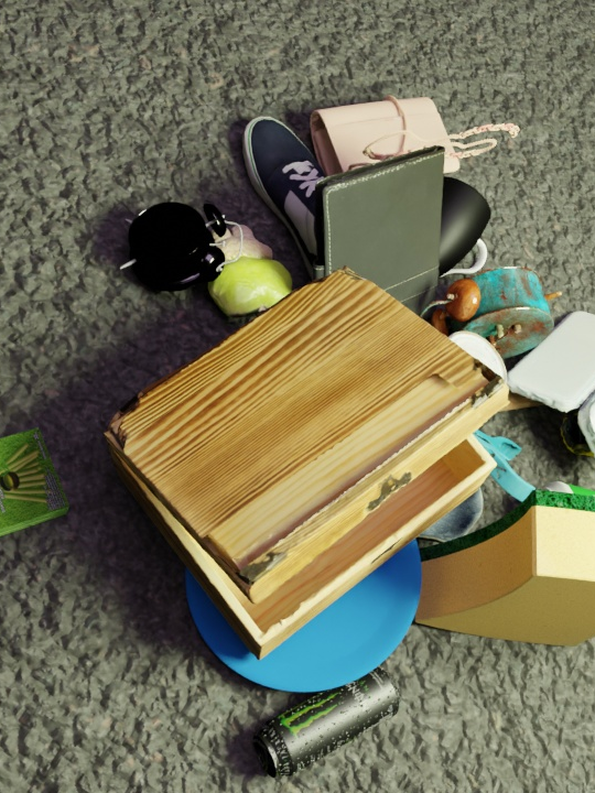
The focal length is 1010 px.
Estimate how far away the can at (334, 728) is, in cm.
93.0
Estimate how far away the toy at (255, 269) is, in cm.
107.9
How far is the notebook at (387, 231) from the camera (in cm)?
107.5
